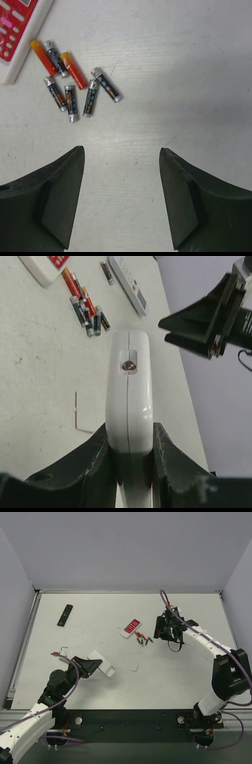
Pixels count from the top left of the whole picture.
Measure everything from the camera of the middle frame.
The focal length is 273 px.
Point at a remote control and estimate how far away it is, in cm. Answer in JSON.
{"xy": [129, 385], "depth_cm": 10.0}
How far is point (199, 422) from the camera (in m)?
0.845
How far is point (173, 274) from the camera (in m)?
0.900
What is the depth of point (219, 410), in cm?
82.2
